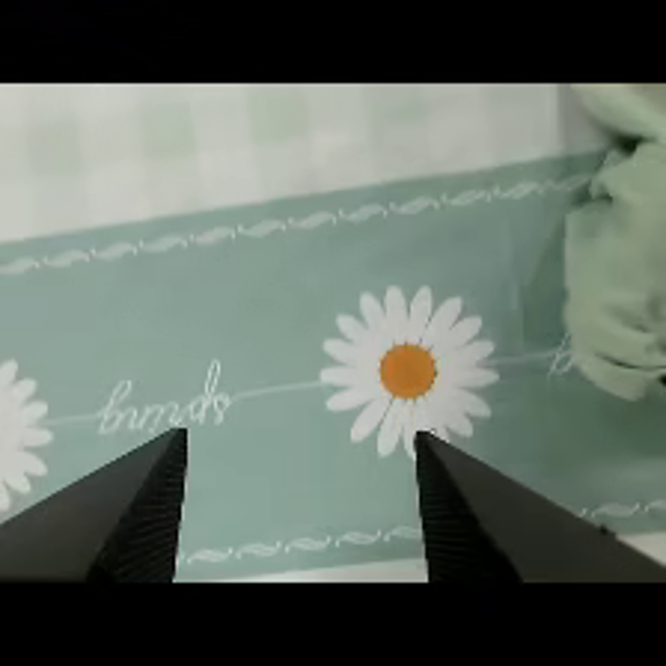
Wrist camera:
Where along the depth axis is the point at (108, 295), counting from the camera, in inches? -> 19.5
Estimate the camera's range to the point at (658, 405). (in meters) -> 0.475
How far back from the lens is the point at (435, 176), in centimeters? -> 47.9
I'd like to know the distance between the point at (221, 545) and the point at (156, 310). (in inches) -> 6.7
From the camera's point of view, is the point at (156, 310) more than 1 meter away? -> no
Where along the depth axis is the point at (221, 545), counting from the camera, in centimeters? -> 50.1
